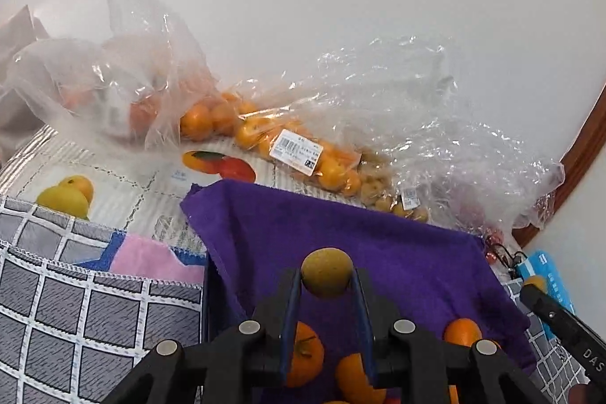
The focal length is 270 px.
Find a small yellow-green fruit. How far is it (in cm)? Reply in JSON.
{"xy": [326, 271], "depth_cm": 11.5}
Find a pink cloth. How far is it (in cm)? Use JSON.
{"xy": [152, 257], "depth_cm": 16.5}
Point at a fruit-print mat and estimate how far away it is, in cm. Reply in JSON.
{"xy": [121, 182], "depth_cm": 19.3}
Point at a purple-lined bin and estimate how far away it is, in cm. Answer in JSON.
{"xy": [419, 266], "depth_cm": 29.2}
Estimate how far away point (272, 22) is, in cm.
29.0
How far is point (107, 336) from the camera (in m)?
0.110
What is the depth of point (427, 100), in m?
0.351
